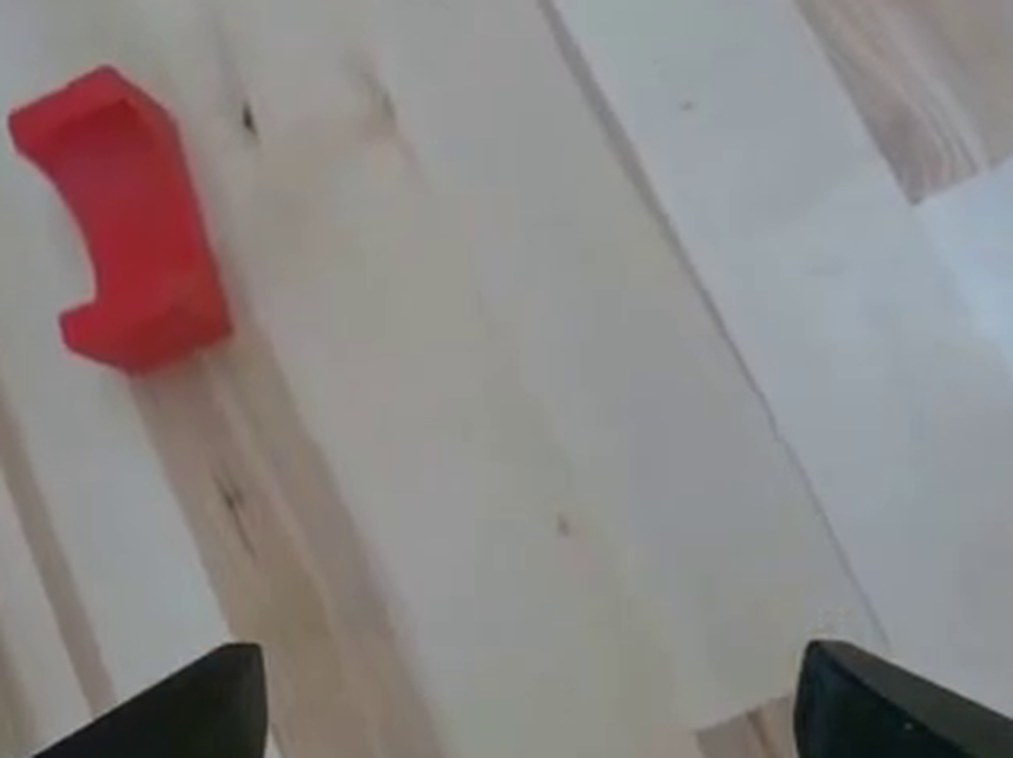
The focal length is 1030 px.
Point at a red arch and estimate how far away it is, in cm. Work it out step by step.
Position in the image: (122, 218)
Edges: (77, 80), (159, 368)
Span in the image = √((159 - 77)² + (368 - 80)²) = 299 px
Real span ≈ 6.8 cm
Depth = focal length × real span / span in the image = 1030 × 6.8 / 299 = 23.4 cm
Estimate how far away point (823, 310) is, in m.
0.215
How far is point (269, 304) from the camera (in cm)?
25.1
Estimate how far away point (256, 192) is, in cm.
25.4
